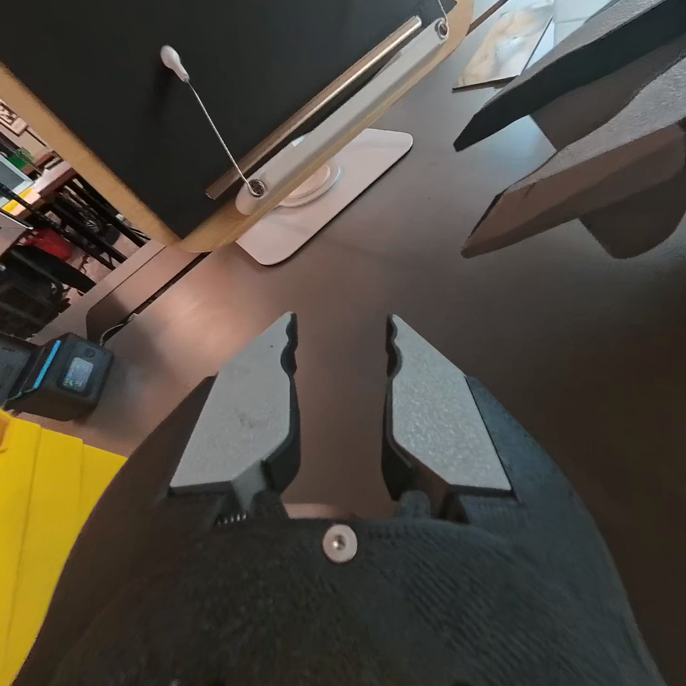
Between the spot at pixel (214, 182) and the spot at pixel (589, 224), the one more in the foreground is the spot at pixel (589, 224).
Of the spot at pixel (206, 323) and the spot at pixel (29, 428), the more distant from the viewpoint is the spot at pixel (206, 323).
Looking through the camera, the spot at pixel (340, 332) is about 22.6 centimetres away.
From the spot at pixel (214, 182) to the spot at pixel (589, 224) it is 21.7 centimetres.
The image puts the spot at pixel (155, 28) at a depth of 17.8 centimetres.
